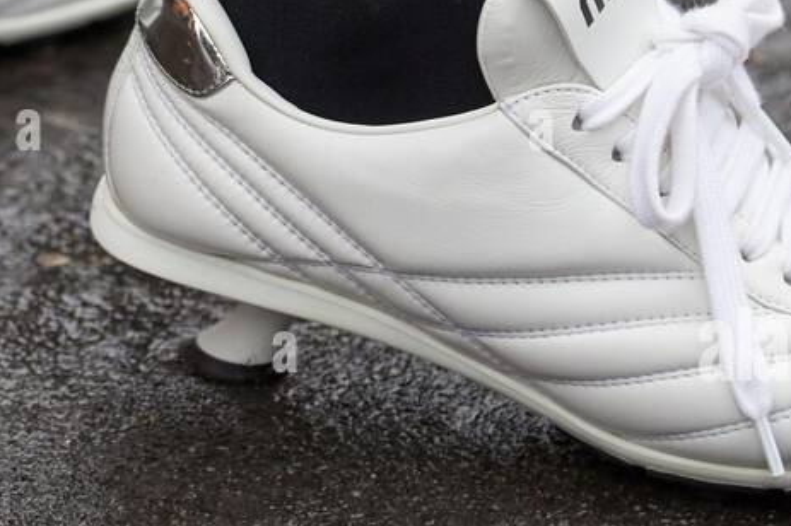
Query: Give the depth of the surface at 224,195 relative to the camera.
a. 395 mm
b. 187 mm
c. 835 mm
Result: c
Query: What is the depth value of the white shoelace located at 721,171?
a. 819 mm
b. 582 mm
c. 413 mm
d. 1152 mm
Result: a
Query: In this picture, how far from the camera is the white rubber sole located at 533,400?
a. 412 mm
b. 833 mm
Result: b
